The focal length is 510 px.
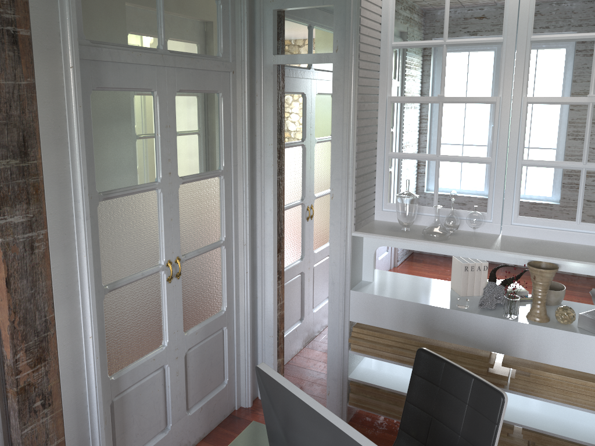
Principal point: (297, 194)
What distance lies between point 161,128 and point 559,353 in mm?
2197

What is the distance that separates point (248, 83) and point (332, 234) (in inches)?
38.9

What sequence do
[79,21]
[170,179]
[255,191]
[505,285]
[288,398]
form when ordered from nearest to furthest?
[288,398], [79,21], [170,179], [505,285], [255,191]

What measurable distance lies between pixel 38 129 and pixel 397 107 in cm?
195

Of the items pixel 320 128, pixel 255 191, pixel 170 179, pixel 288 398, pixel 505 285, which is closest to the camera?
pixel 288 398

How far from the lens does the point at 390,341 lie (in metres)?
2.90

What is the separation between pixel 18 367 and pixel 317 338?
8.95 feet

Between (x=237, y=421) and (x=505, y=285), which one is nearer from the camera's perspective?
(x=505, y=285)

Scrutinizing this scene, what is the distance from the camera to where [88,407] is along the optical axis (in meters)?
2.14

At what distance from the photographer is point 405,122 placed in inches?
119

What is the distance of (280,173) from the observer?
3.26 meters

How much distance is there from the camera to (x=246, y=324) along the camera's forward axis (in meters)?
3.18

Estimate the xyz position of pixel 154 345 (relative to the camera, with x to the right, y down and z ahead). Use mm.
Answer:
(-712, 754, 2558)

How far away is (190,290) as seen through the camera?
277cm

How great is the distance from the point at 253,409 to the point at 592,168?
7.90ft

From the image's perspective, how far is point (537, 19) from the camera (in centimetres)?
262

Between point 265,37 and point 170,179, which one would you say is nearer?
point 170,179

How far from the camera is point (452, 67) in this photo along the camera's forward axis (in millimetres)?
2848

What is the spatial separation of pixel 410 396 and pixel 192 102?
173 cm

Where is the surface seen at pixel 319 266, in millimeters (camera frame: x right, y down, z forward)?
(179, 592, 4225)

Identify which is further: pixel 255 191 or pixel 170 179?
pixel 255 191

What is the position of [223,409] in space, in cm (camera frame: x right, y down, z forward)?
(-45, 131, 314)

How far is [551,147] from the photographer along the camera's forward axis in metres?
2.68
